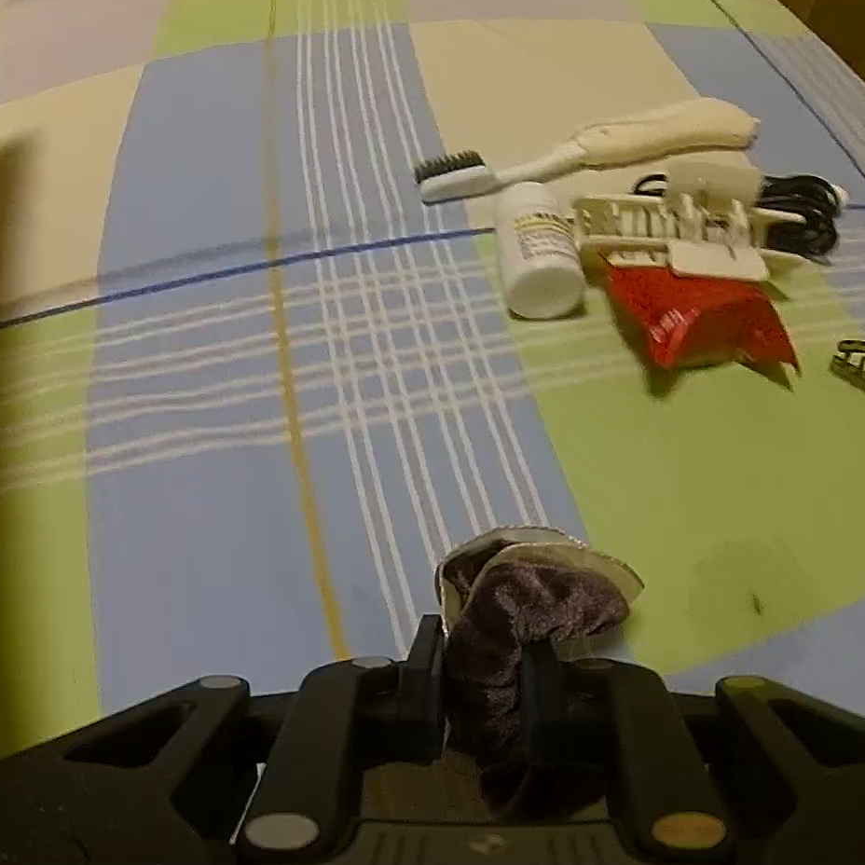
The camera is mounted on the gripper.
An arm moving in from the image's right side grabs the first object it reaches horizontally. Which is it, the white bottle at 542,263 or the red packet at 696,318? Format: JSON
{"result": "the red packet"}
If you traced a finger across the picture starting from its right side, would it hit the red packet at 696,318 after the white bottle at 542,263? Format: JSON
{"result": "no"}
